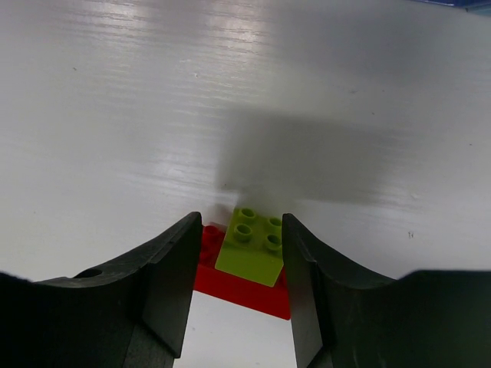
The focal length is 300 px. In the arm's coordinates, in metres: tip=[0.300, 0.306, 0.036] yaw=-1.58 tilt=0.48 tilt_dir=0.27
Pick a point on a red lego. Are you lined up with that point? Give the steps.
Red lego: pixel (219, 284)
Going straight down, the gripper lands at: (243, 213)
Offset right in the picture ≈ -0.010 m
Offset up in the picture ≈ -0.030 m
Picture right, in the arm's axes = (cos(yaw), sin(yaw)) = (cos(-1.58), sin(-1.58)) = (-0.009, -1.000)
Picture up, in the arm's axes = (-sin(yaw), cos(yaw)) = (1.000, -0.009)
Move = offset right × picture right + offset up × picture up = -0.010 × (-0.009, -1.000) + (-0.030) × (1.000, -0.009) = (-0.030, 0.010) m
Goal = tip + move = (0.300, 0.306) + (-0.030, 0.010) = (0.270, 0.316) m
Length of the move = √((-0.030)² + 0.010²) = 0.032 m
Lined up (within 0.02 m)? 0.032 ≥ 0.02, so no
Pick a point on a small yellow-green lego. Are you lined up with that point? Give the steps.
Small yellow-green lego: pixel (251, 256)
Going straight down, the gripper lands at: (243, 213)
Offset right in the picture ≈ 0.007 m
Offset up in the picture ≈ -0.014 m
Picture right, in the arm's axes = (cos(yaw), sin(yaw)) = (cos(-1.58), sin(-1.58)) = (-0.009, -1.000)
Picture up, in the arm's axes = (-sin(yaw), cos(yaw)) = (1.000, -0.009)
Move = offset right × picture right + offset up × picture up = 0.007 × (-0.009, -1.000) + (-0.014) × (1.000, -0.009) = (-0.014, -0.007) m
Goal = tip + move = (0.300, 0.306) + (-0.014, -0.007) = (0.286, 0.299) m
Length of the move = √((-0.014)² + (-0.007)²) = 0.016 m
Lined up (within 0.02 m)? 0.016 < 0.02, so yes
